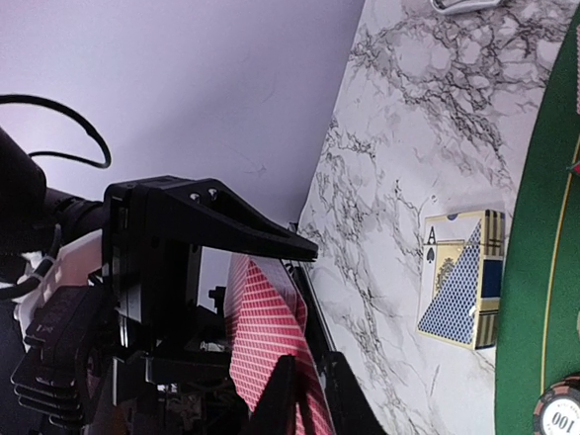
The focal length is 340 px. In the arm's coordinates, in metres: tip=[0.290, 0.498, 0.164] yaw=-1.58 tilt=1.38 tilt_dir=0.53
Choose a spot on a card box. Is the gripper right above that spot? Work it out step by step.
Card box: pixel (461, 277)
Going straight down, the gripper lands at: (562, 337)
Gap right in the picture: about -0.055 m
Gap up in the picture: about 0.056 m
Picture right, in the arm's axes = (cos(yaw), sin(yaw)) = (cos(-1.58), sin(-1.58)) = (-0.009, -1.000)
Picture up, in the arm's axes = (-sin(yaw), cos(yaw)) = (1.000, -0.009)
Move = gap right * picture right + gap up * picture up = -0.055 * (-0.009, -1.000) + 0.056 * (1.000, -0.009) = (0.056, 0.054) m
Goal = tip + move = (0.290, 0.498) + (0.056, 0.054) = (0.346, 0.552) m
Length of the move = sqrt(0.056^2 + 0.054^2) = 0.078 m
Lined up (within 0.02 m)? 0.078 >= 0.02, so no
